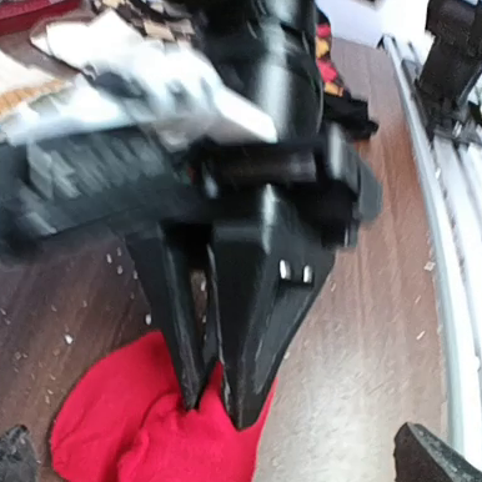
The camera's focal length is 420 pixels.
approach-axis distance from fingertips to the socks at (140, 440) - 36 millimetres
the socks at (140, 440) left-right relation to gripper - left
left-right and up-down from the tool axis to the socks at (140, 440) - left: 29 millimetres, down: 43 millimetres
